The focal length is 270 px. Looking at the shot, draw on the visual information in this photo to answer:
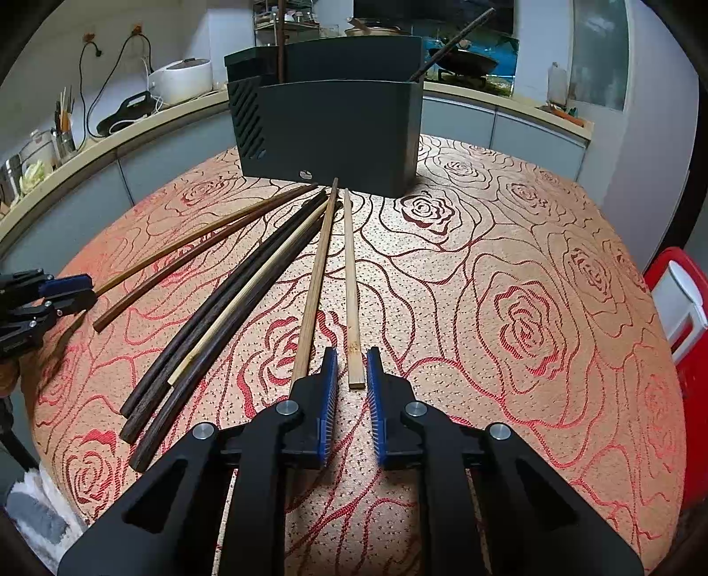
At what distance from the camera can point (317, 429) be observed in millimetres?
69

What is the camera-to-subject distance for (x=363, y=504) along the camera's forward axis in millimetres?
85

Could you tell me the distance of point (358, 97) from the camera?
0.632 feet

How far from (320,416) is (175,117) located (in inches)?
33.26

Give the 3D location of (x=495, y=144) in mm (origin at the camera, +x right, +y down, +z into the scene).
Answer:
(549, -556, 823)

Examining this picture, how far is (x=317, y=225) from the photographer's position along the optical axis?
216mm

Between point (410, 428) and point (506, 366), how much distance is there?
0.090 meters

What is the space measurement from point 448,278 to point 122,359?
22.4cm

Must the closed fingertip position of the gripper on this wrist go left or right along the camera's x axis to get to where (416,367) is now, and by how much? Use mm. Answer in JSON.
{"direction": "right", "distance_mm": 31}

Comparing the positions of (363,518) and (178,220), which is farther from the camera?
(178,220)

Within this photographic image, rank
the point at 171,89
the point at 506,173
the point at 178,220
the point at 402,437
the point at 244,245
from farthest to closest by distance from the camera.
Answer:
1. the point at 171,89
2. the point at 506,173
3. the point at 178,220
4. the point at 244,245
5. the point at 402,437

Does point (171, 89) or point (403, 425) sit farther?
point (171, 89)

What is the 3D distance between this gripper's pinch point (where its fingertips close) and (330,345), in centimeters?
1.8

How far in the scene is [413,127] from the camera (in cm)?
21.9

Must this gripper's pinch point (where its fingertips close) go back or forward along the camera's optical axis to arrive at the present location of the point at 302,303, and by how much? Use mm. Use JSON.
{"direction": "forward", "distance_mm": 31}

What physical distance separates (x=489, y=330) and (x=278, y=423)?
128mm

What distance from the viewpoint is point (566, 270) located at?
182mm

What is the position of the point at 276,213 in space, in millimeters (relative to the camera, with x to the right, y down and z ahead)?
(-68, -71, 236)

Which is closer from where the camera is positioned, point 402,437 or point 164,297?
point 402,437

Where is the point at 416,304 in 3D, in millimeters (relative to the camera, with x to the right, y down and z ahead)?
(38, 8, 159)

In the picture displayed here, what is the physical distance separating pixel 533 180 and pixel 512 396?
0.369m

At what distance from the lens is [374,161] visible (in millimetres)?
235

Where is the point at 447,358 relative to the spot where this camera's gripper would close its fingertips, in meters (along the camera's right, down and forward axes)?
(0.049, -0.001, 0.003)

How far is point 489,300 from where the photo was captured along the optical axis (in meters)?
0.161

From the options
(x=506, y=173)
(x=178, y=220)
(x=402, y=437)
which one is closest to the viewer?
(x=402, y=437)

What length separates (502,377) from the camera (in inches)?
4.83

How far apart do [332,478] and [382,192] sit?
24.1cm
